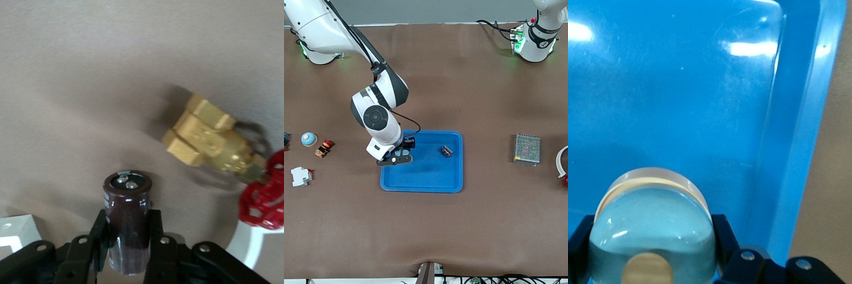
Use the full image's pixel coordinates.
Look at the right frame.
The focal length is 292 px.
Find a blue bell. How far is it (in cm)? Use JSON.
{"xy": [653, 234], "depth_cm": 11.8}
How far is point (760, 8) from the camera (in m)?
0.186
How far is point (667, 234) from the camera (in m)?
0.119
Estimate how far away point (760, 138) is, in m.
0.200
